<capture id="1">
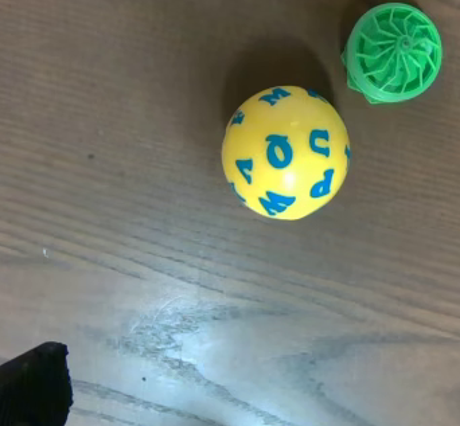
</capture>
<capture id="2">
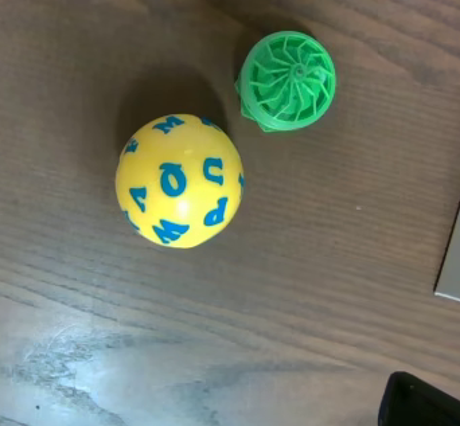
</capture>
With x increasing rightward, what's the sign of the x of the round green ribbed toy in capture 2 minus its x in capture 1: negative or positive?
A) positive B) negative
B
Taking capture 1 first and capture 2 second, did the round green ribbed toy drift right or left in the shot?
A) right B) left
B
